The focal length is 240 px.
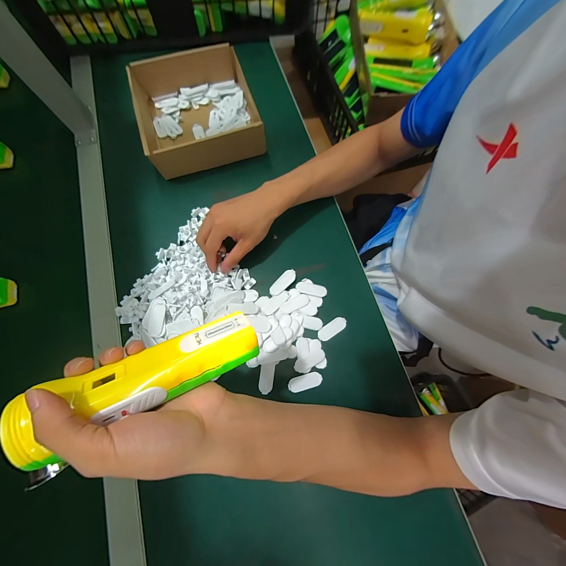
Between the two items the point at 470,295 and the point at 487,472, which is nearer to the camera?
the point at 487,472

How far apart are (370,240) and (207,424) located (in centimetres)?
43.4

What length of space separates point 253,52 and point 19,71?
1.435ft

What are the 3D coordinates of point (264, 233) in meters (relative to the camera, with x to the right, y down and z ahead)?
(-0.028, -0.075, 0.370)

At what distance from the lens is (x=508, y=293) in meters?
0.228

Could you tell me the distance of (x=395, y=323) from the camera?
0.461m

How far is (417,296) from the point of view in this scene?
1.203ft

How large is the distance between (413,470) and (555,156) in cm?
30.3

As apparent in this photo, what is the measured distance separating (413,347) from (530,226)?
29.9 centimetres

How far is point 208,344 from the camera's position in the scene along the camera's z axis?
196 millimetres

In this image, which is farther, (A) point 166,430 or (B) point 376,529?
(B) point 376,529

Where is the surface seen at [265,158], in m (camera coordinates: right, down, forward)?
(-0.034, -0.242, 0.475)

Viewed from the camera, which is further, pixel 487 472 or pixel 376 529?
pixel 376 529

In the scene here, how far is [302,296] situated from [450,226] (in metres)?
0.216

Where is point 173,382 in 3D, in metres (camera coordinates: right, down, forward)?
(-0.082, 0.074, 0.182)

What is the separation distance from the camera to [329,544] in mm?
332

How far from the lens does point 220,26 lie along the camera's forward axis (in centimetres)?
54.6

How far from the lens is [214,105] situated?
49.5cm

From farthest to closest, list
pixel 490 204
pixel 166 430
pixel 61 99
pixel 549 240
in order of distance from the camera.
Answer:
1. pixel 61 99
2. pixel 490 204
3. pixel 549 240
4. pixel 166 430

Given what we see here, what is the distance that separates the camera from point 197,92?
489mm

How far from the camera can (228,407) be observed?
0.189 metres

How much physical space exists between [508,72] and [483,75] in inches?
0.96

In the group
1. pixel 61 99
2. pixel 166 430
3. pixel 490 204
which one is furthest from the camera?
pixel 61 99
